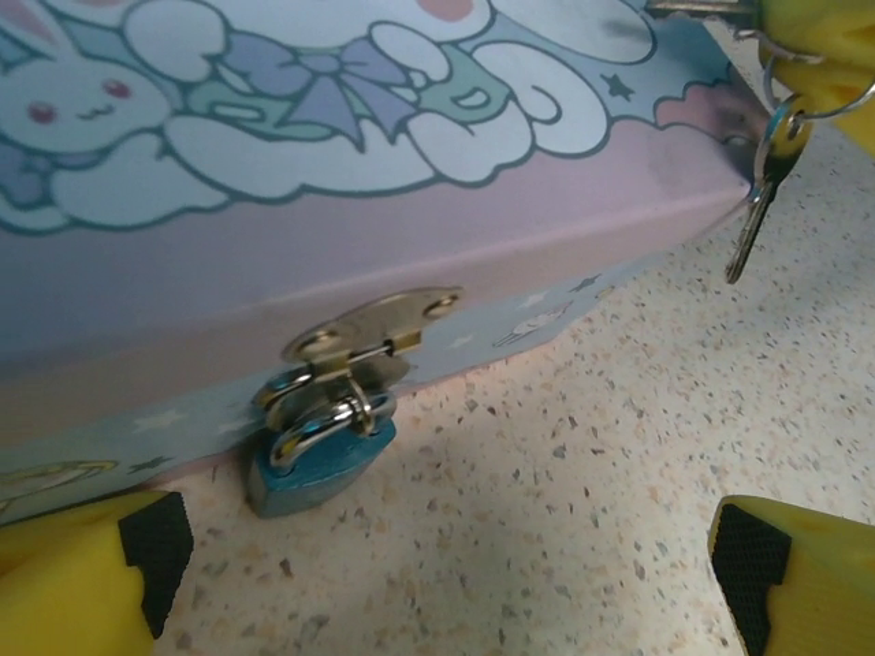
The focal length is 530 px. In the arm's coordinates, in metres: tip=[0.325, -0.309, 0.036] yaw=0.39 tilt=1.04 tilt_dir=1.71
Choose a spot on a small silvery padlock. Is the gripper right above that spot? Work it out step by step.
Small silvery padlock: pixel (330, 409)
Where the gripper would land: (399, 540)
Gap right in the image ≈ -0.024 m
Gap up in the image ≈ 0.014 m
Image right, in the arm's axes = (cos(yaw), sin(yaw)) = (cos(0.39), sin(0.39)) = (0.925, 0.380)
Image up, in the arm's axes = (-sin(yaw), cos(yaw)) = (-0.380, 0.925)
Move = gap right · image right + gap up · image up = -0.024 · (0.925, 0.380) + 0.014 · (-0.380, 0.925) = (-0.028, 0.004) m
Target = tip + move = (0.325, -0.309) + (-0.028, 0.004) = (0.297, -0.305) m
Distance to move = √((-0.028)² + 0.004²) = 0.028 m
Lined up (within 0.02 m)? 0.028 ≥ 0.02, so no
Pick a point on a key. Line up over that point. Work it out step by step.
Key: pixel (782, 144)
Where the gripper would land: (399, 540)
Gap right in the image ≈ 0.034 m
Gap up in the image ≈ 0.051 m
Image right, in the arm's axes = (cos(yaw), sin(yaw)) = (cos(0.39), sin(0.39)) = (0.925, 0.380)
Image up, in the arm's axes = (-sin(yaw), cos(yaw)) = (-0.380, 0.925)
Move = gap right · image right + gap up · image up = 0.034 · (0.925, 0.380) + 0.051 · (-0.380, 0.925) = (0.012, 0.060) m
Target = tip + move = (0.325, -0.309) + (0.012, 0.060) = (0.337, -0.249) m
Distance to move = √(0.012² + 0.060²) = 0.061 m
Lined up to begin with (within 0.02 m)? 0.061 ≥ 0.02, so no
